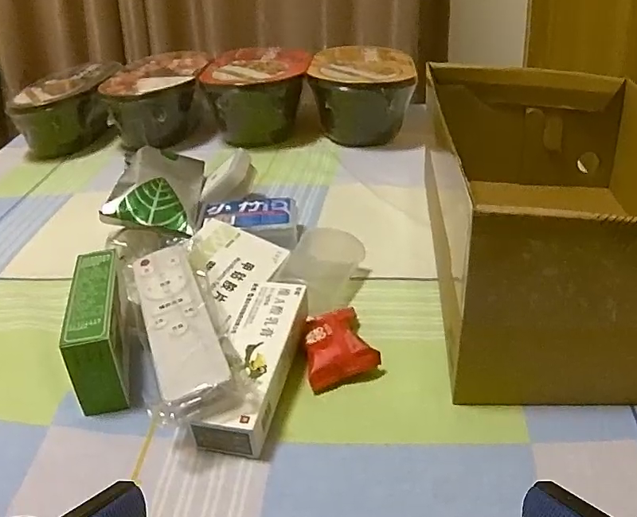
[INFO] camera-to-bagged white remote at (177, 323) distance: 0.347 meters
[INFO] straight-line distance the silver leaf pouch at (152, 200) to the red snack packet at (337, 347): 0.233 meters
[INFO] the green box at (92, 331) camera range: 0.333 meters
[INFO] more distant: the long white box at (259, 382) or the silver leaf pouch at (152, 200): the silver leaf pouch
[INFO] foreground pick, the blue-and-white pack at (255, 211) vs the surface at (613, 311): the surface at (613, 311)
